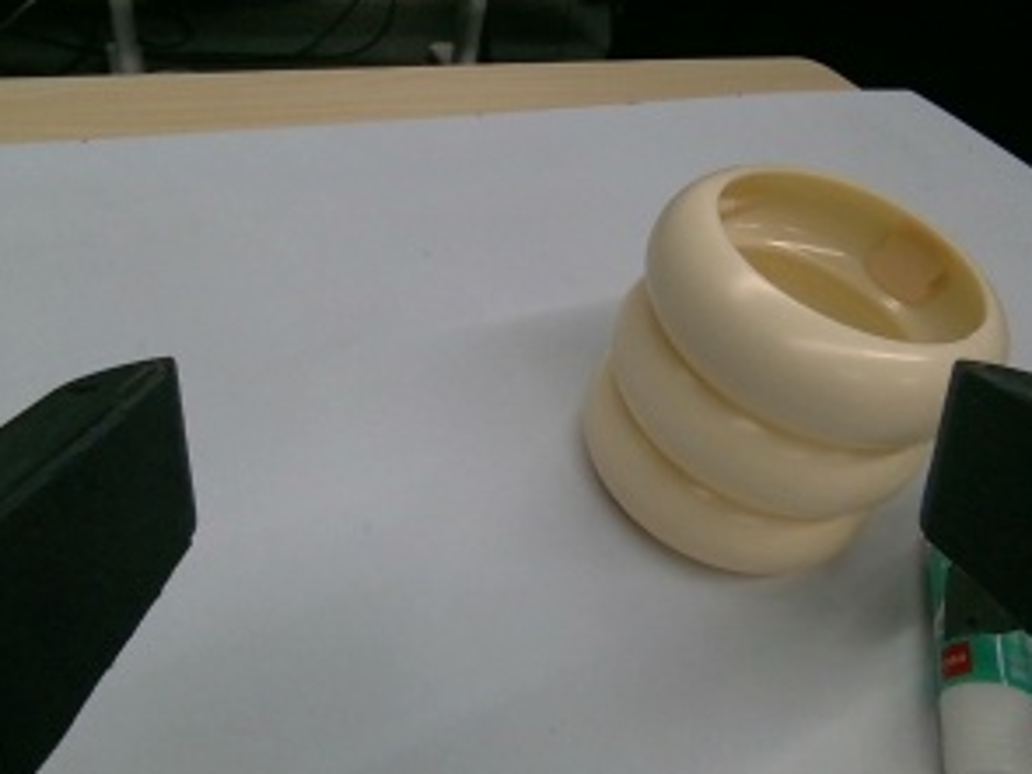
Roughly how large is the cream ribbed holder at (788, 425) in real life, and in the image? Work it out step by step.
Real span ≈ 12.8 cm
Opposite edges: (648, 526), (894, 203)
Apparent span = √((894 - 648)² + (526 - 203)²) = 406 px
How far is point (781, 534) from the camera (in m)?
0.227
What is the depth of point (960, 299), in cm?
22.0
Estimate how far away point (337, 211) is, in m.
0.338
